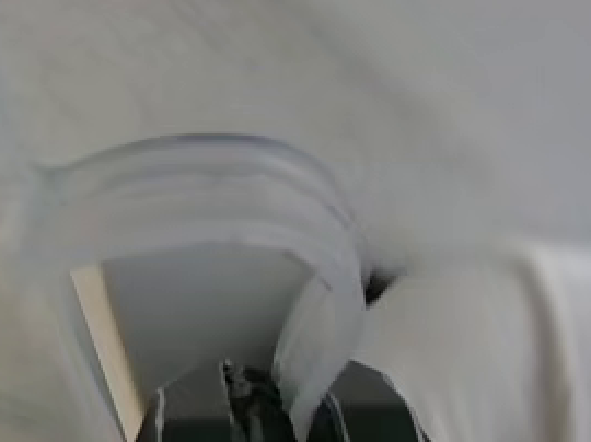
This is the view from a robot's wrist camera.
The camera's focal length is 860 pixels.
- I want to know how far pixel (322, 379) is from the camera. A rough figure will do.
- 8 centimeters from the camera.
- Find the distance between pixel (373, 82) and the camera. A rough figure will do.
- The camera is 66 centimeters from pixel (373, 82).
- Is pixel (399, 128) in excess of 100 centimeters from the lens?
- no
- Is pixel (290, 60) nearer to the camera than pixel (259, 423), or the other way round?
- That would be pixel (259, 423).
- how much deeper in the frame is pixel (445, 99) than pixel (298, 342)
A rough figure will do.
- By about 62 centimeters.
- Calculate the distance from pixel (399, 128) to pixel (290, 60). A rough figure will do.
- Around 13 centimeters, point to point.
